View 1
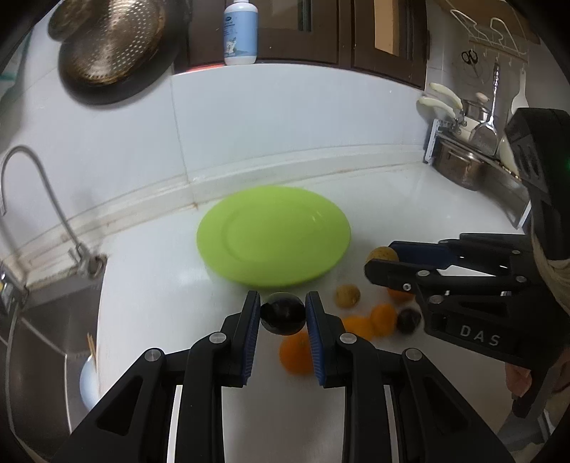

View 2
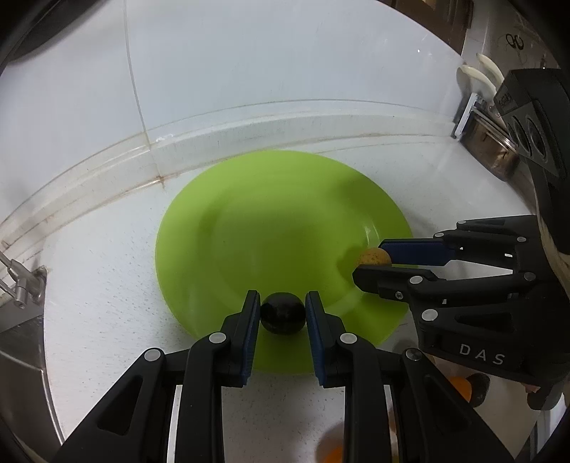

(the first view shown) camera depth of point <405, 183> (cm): 47
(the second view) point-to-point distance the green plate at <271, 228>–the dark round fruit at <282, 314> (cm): 9
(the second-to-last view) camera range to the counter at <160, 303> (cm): 23
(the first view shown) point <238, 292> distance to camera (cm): 25
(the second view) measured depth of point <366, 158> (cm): 28
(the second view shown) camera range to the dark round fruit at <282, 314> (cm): 11
